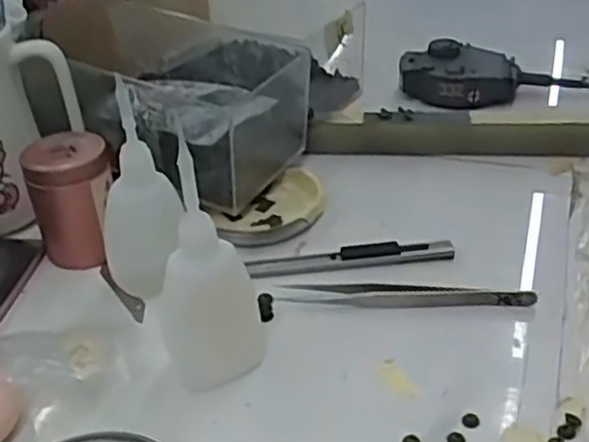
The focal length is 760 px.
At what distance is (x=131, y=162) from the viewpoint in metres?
0.371

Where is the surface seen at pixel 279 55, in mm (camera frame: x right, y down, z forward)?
(-9, -102, 469)

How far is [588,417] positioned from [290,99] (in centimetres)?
26.8

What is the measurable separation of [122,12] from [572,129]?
332mm

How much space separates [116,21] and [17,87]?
5.83 inches

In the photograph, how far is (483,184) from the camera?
1.621ft

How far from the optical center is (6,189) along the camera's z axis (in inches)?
17.18

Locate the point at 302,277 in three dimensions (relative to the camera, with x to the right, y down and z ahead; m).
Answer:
(0.004, 0.030, 0.402)

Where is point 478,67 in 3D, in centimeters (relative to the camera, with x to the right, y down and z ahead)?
(13.6, -11.3, 55.6)

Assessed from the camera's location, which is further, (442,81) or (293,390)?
(442,81)

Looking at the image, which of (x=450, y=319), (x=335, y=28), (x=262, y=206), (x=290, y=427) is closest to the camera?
(x=290, y=427)

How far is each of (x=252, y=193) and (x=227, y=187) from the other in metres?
0.027

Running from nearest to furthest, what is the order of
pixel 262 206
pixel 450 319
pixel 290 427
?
1. pixel 290 427
2. pixel 450 319
3. pixel 262 206

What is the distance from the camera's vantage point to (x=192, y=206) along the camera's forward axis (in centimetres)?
31.3

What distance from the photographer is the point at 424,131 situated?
49.8cm

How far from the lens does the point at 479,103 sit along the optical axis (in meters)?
0.558

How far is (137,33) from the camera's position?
579mm

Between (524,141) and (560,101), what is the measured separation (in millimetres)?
105

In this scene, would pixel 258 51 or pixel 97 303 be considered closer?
pixel 97 303

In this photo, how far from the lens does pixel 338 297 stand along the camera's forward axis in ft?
1.264

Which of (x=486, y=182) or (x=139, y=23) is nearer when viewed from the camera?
(x=486, y=182)

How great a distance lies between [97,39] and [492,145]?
0.305m

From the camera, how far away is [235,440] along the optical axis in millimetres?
318
